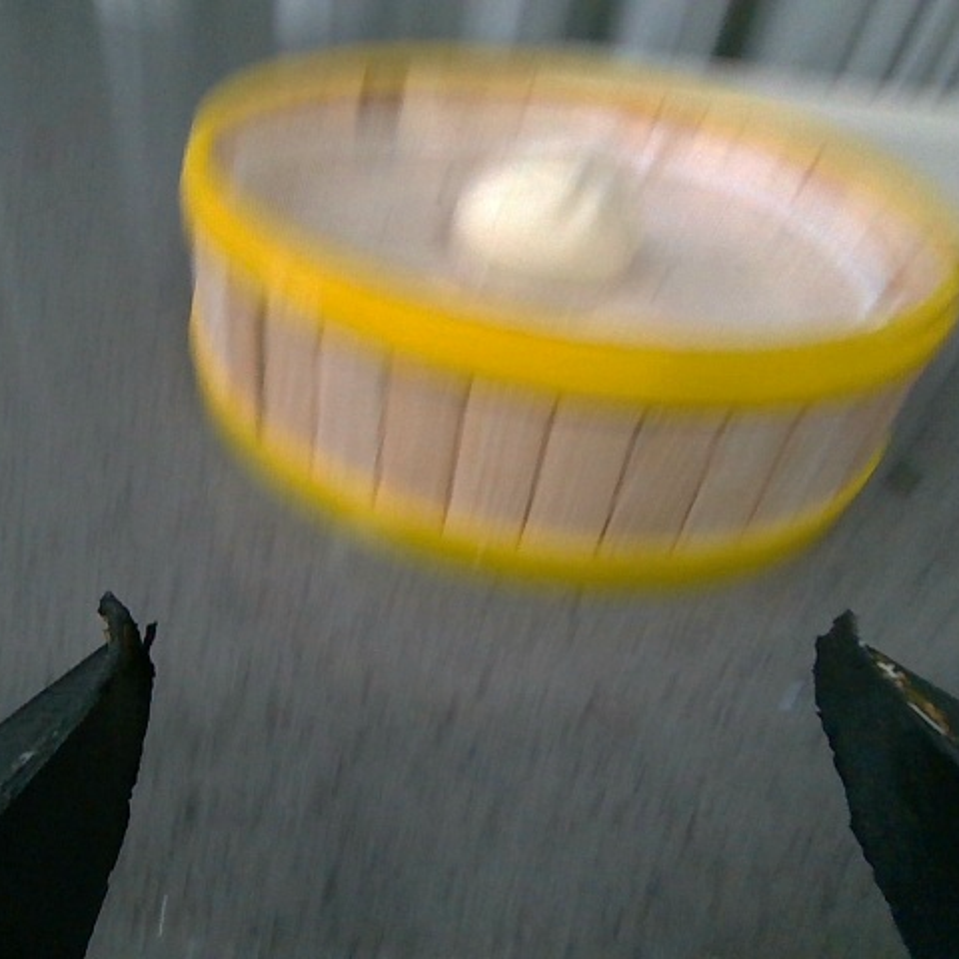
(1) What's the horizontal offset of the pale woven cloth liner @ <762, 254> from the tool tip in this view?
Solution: With respect to the gripper tips, the lateral displacement of the pale woven cloth liner @ <762, 254> is 11.9 cm right.
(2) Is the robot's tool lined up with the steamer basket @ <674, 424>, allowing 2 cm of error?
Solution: no
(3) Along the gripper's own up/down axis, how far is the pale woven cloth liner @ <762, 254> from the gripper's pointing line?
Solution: Measured in the wrist cam image, the pale woven cloth liner @ <762, 254>'s vertical distance from the end effector's aim line is 0.1 cm up.
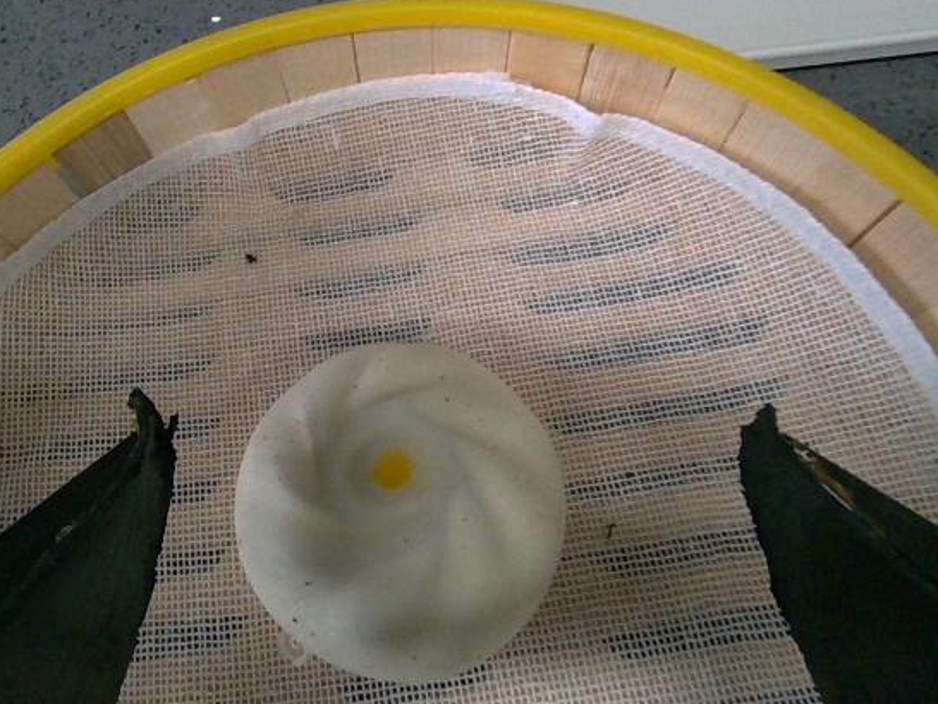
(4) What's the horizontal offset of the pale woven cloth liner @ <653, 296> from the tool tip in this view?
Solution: With respect to the gripper tips, the lateral displacement of the pale woven cloth liner @ <653, 296> is 5.0 cm right.
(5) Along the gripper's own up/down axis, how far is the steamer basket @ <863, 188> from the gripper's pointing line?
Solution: Measured in the wrist cam image, the steamer basket @ <863, 188>'s vertical distance from the end effector's aim line is 2.5 cm up.
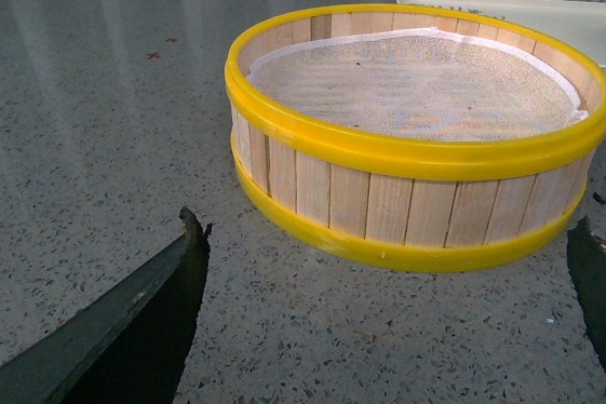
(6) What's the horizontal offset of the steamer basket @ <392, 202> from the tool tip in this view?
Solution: With respect to the gripper tips, the lateral displacement of the steamer basket @ <392, 202> is 1.1 cm right.
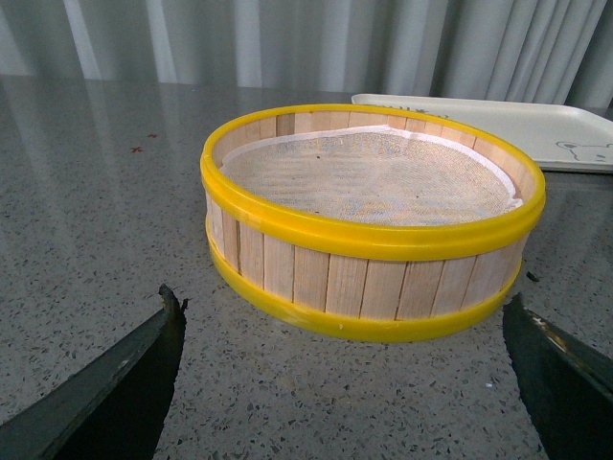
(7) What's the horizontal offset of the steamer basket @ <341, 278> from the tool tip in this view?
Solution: With respect to the gripper tips, the lateral displacement of the steamer basket @ <341, 278> is 0.8 cm right.
